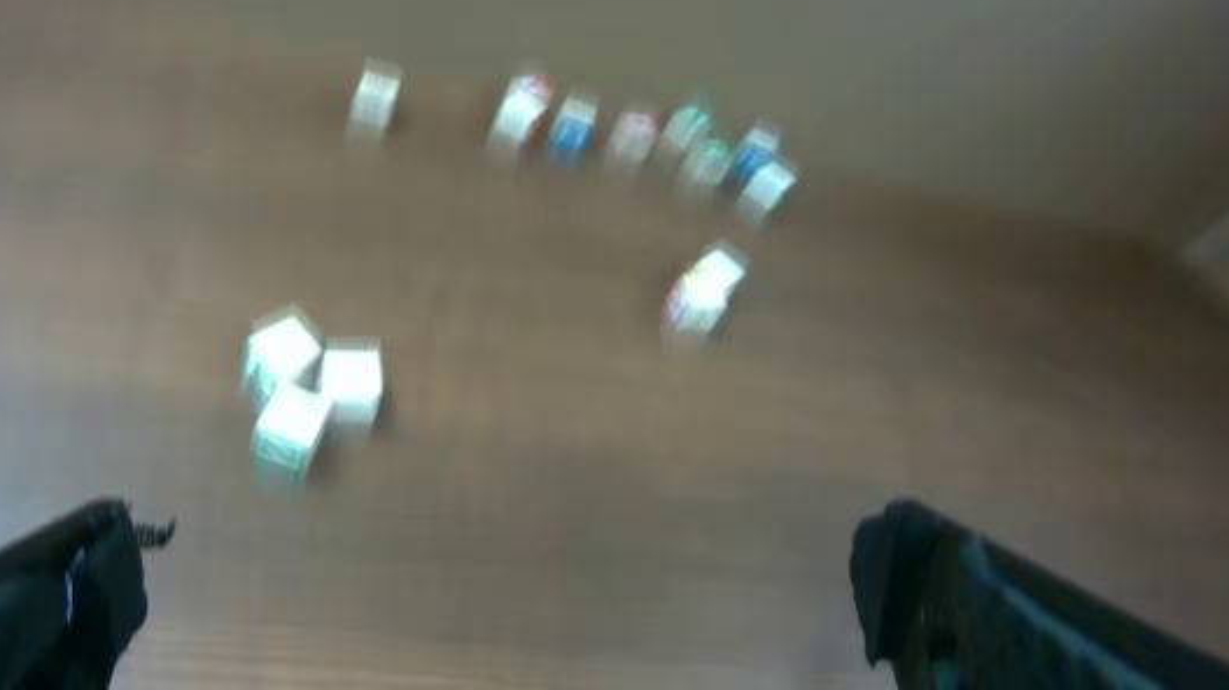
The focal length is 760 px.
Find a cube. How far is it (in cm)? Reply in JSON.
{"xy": [353, 383], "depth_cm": 40.7}
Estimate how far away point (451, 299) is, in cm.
51.2
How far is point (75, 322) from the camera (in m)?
0.41
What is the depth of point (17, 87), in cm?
52.7
